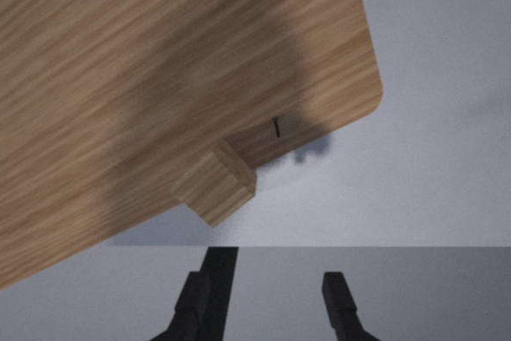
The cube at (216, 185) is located 0.088 m from the end effector's fingertips.
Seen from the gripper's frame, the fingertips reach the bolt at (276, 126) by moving 0.008 m to the right, 0.056 m up and 0.121 m forward.
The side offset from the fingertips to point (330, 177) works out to 0.062 m to the right.
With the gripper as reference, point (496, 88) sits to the right.
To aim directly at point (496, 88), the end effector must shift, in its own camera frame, up.
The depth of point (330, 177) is 0.220 m.
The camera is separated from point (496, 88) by 0.187 m.
